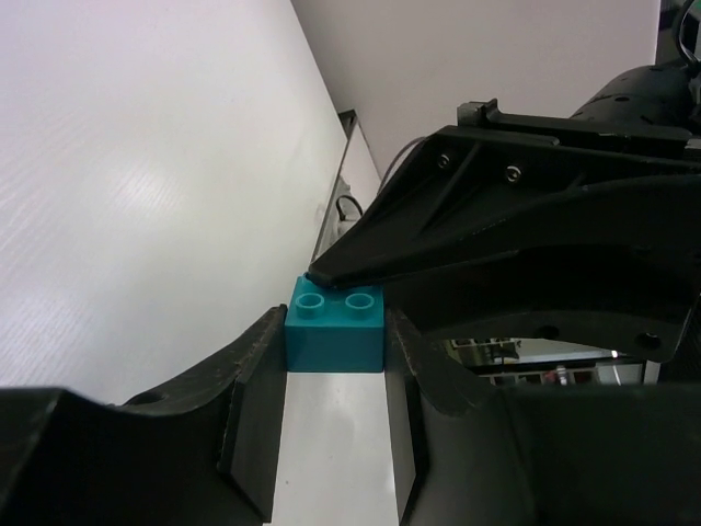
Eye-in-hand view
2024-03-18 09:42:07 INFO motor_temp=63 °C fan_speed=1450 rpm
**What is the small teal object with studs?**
It is a toy building brick.

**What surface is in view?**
A smooth white tabletop.

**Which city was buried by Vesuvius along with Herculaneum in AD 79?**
Pompeii was buried along with Herculaneum in AD 79.

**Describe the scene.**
A black gripper holds a small teal toy brick above a smooth white surface. Another black robotic part reaches in from the right and touches the top of the brick. A pale wall and some background clutter are visible behind it.

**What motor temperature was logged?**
The logged motor temperature was 63 °C.

**Depth reading at the surface at (439, 309), in centimeters? Number only.**
16.7

**Of the surface at (150, 324) and the cyan lego near (334, 330), which lies nearer to the camera?**
cyan lego near (334, 330)

**Report the depth value at the surface at (262, 159). I need it in centimeters. Number only.**
53.2

